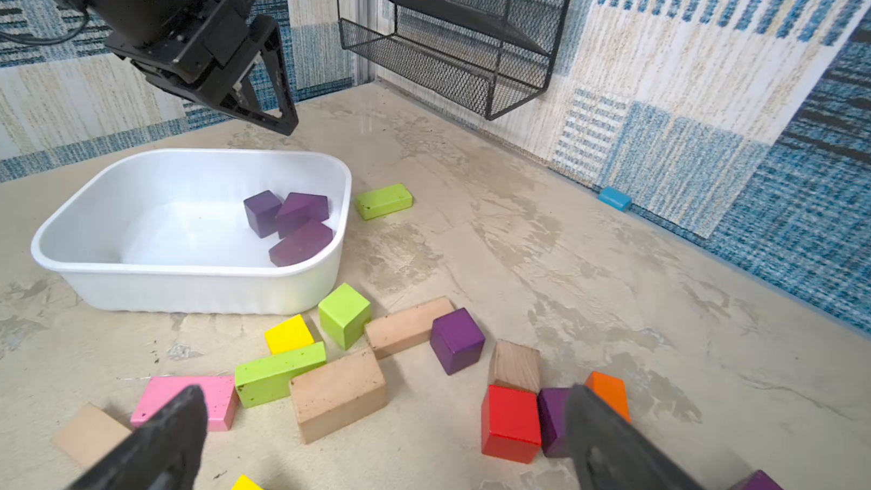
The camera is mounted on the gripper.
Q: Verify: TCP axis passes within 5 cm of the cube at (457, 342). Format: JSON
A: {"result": false}
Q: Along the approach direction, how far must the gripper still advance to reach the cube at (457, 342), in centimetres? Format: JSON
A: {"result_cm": 13.5}
